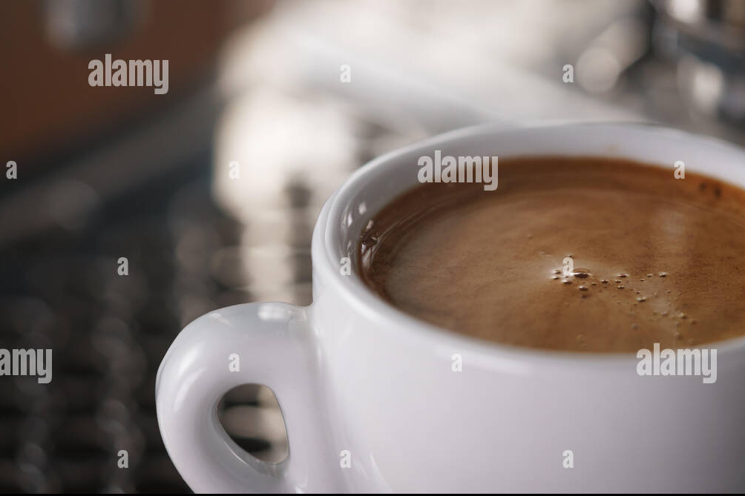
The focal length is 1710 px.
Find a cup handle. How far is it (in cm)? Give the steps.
Position in the image: (227, 368)
Edges: (231, 308), (256, 491)
Size in pixels = √((256 - 231)² + (491 - 308)²) = 185 px
Real size ≈ 2.2 cm
Distance from the camera = focal length × real size / size in pixels = 1710 × 2.2 / 185 = 20.3 cm
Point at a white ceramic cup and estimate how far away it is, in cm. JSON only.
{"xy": [503, 393], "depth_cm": 18.4}
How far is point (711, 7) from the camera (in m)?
0.244
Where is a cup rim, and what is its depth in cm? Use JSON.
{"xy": [500, 351], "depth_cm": 18.4}
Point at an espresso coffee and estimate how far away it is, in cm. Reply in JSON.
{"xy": [589, 257], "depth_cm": 22.0}
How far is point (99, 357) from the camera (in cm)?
27.2
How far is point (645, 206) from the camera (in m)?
0.234
